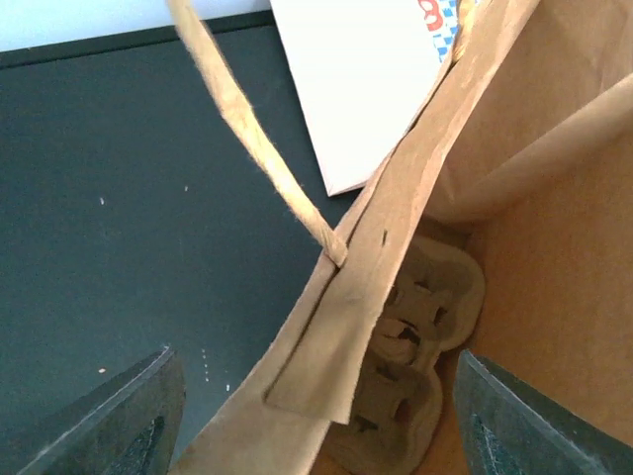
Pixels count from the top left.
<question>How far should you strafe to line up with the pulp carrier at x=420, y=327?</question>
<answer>Right 8.7 centimeters</answer>
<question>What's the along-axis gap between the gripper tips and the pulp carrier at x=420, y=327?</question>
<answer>Around 20.4 centimeters</answer>
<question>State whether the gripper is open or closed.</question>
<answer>The gripper is open.</answer>
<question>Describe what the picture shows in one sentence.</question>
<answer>A brown paper bag with a twisted handle and a molded drink holder inside sits by a dark surface, with a white piece of paper or card nearby and two dark gripper fingers at the bottom.</answer>
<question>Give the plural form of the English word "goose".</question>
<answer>The plural of "goose" is "geese".</answer>
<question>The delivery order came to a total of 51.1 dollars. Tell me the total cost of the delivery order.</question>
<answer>The delivery order cost 51.1 dollars.</answer>
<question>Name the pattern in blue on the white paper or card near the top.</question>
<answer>Blue and white checks</answer>
